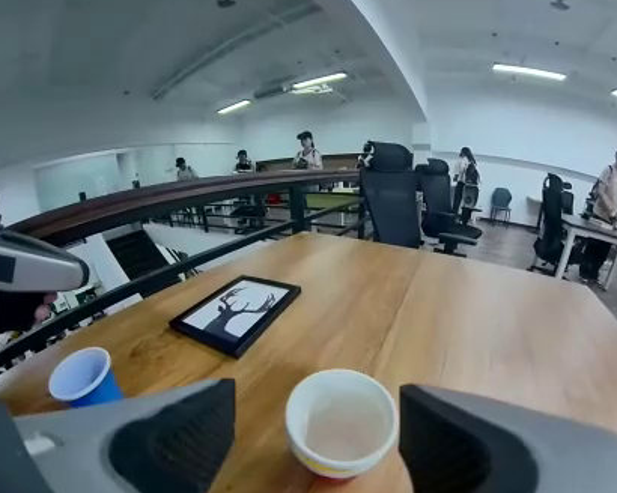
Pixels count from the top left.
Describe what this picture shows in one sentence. A gripper's jaws are on either side of a white cup on a wooden table that also holds a blue cup and a black-framed deer picture, with office chairs, a railing and several people in the room behind.
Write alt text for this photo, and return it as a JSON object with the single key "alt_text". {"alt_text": "Wide-angle view of a gripper around a white cup on a wooden table, with a blue cup and a framed deer silhouette nearby and people in the background."}
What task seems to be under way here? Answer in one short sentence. A gripper seems to be picking up or putting down a cup on the table.
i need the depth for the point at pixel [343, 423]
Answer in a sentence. The estimated depth of the point at pixel [343, 423] from the camera is 14.0 cm.
